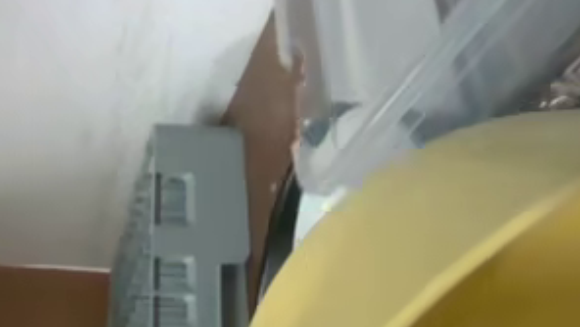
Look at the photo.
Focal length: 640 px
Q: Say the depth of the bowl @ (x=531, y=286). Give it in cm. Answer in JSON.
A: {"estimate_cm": 12.6}
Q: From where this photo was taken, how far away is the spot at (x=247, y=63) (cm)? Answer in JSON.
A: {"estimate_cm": 73.4}
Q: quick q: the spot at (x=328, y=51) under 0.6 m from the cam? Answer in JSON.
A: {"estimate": true}
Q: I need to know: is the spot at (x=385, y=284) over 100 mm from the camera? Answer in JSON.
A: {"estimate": false}
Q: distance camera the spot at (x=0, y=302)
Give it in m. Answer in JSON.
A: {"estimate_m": 1.154}
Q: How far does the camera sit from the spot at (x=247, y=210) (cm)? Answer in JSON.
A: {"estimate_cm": 67.6}
